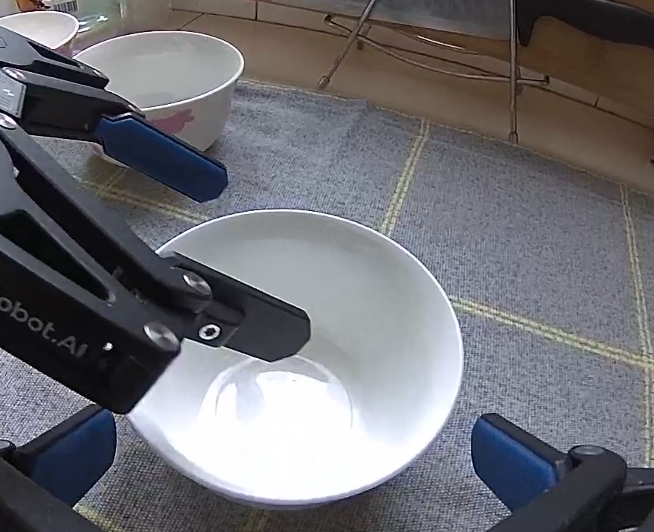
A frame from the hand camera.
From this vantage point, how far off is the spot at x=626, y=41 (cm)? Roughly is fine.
The depth is 31 cm.
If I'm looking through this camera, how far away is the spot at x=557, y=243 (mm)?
It's 297 mm away.
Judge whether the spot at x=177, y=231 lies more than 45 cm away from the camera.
No.
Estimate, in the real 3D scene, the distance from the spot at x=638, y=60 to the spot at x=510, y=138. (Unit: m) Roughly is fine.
My estimate is 0.11 m.
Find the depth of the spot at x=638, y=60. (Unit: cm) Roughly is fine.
Looks like 32 cm.
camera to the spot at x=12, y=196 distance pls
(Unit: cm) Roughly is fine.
10 cm from the camera.
